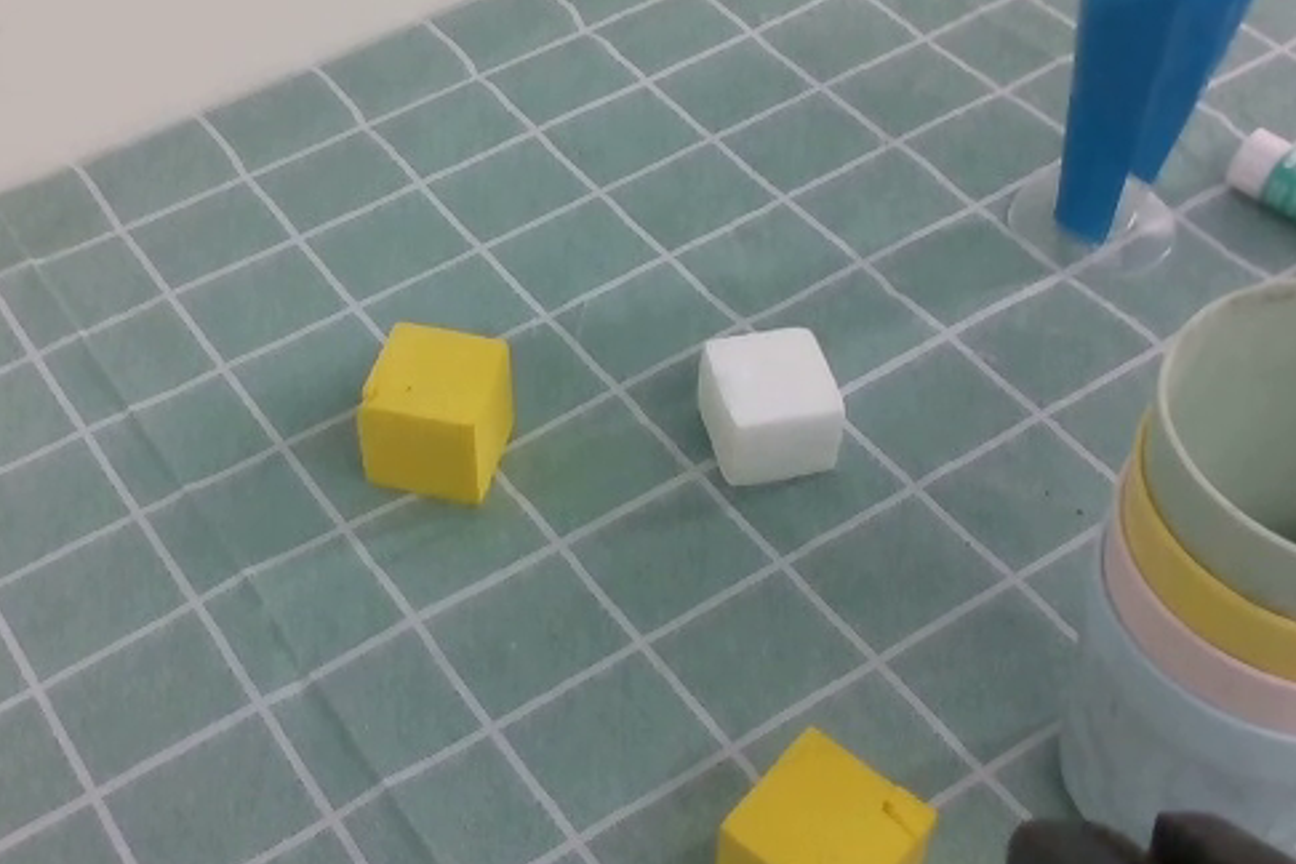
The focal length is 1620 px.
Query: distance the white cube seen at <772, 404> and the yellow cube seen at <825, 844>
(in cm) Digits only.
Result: 14.3
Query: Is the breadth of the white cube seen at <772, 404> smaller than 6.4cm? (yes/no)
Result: Yes
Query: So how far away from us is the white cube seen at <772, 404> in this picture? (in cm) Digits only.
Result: 46.0
